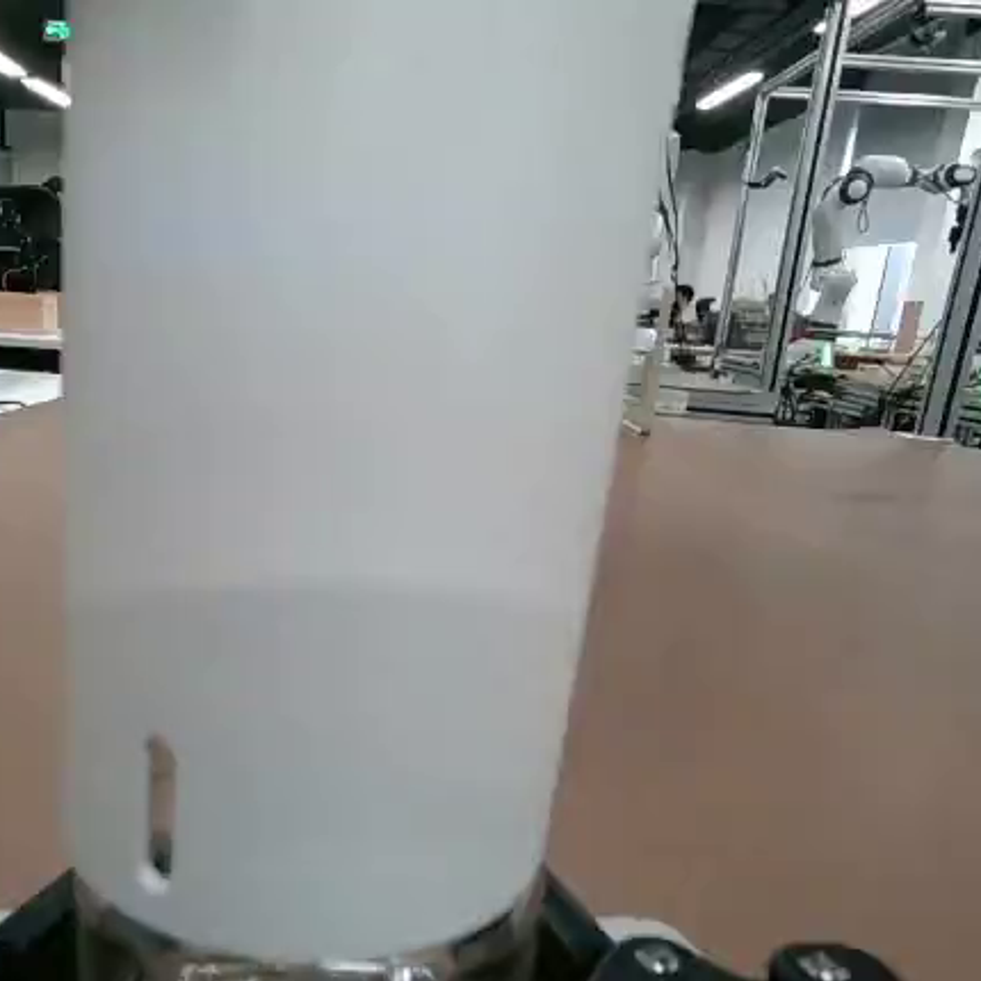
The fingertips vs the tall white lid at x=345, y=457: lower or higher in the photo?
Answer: lower
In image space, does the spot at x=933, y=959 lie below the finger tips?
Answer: yes
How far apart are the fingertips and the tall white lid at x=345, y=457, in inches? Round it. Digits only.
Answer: 4
